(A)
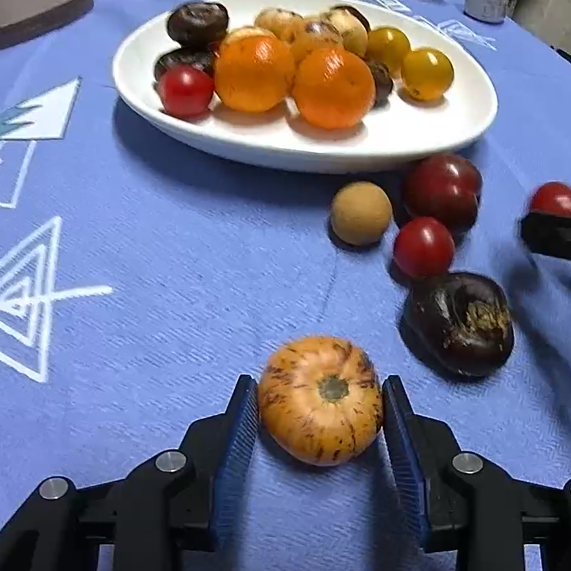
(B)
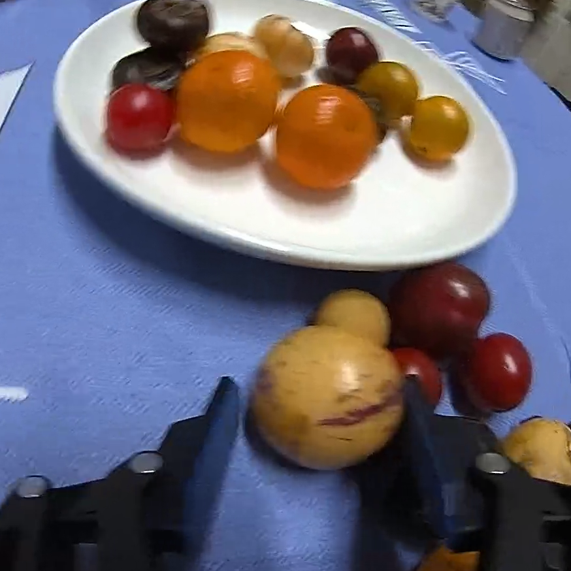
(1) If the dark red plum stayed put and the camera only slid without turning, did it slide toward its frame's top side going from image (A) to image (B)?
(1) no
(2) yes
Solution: 2
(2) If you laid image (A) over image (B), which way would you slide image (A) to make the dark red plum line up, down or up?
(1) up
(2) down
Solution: 2
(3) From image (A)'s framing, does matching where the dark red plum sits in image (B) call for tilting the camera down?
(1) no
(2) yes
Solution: 1
